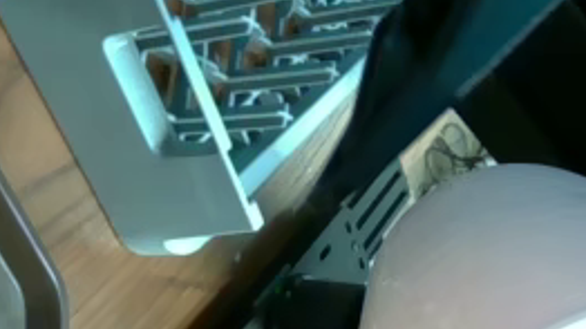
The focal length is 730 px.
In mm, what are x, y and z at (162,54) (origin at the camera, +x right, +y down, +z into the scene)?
(-60, -50, 342)

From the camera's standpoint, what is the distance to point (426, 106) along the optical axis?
136 millimetres

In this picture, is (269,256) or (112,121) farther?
(269,256)

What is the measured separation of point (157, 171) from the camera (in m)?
0.367

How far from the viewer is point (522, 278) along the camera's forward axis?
7.6cm

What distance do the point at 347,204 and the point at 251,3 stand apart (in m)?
0.202

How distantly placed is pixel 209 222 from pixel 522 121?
0.681 feet

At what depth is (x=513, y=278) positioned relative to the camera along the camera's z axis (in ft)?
0.254

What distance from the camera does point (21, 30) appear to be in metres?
0.360

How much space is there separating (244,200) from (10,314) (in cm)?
12.8

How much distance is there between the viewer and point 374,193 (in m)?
0.598

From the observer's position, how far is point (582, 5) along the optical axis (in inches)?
6.86

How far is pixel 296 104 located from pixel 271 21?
0.066 meters

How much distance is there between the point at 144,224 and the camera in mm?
398

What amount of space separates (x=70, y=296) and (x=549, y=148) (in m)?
0.283

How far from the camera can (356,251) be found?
1.866 ft

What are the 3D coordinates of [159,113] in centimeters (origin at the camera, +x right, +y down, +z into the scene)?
(-6.4, -2.5, 35.9)

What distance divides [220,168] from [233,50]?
0.502 feet

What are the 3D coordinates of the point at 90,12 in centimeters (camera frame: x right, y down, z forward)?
(-9.0, -6.7, 33.2)
